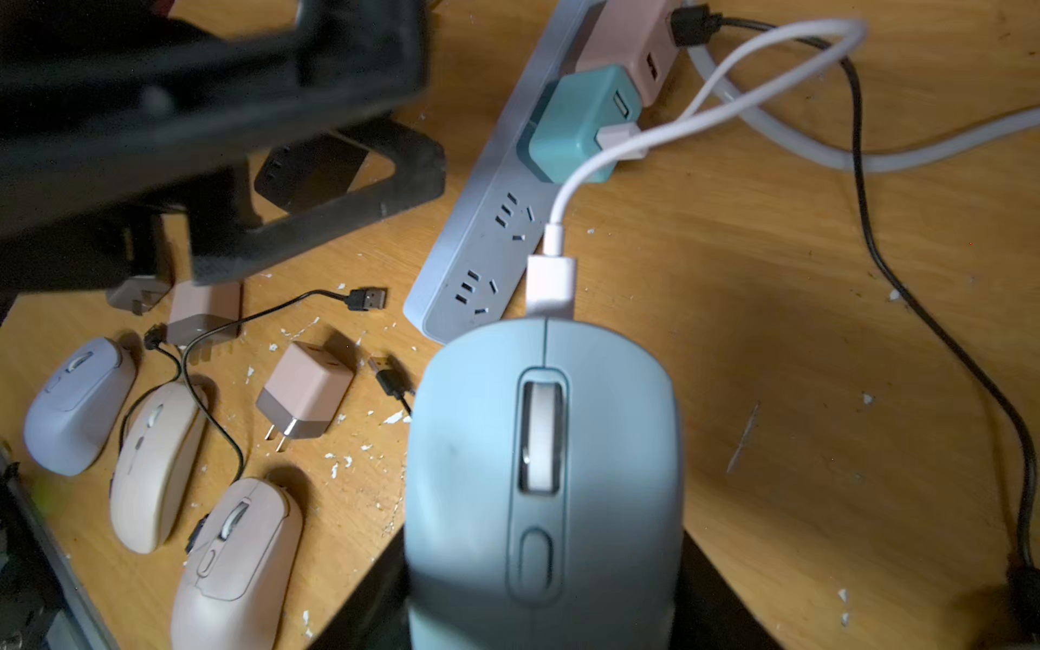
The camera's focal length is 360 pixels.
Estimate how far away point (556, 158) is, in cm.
16.7
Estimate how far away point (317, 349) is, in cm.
24.1
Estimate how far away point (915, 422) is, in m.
0.144
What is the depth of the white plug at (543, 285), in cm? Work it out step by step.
Actual size ≈ 1.2 cm
Opposite edges: (526, 284), (575, 287)
Apparent size = √((575 - 526)² + (287 - 284)²) = 49 px
Distance = focal length × actual size / apparent size = 360 × 1.2 / 49 = 8.8 cm
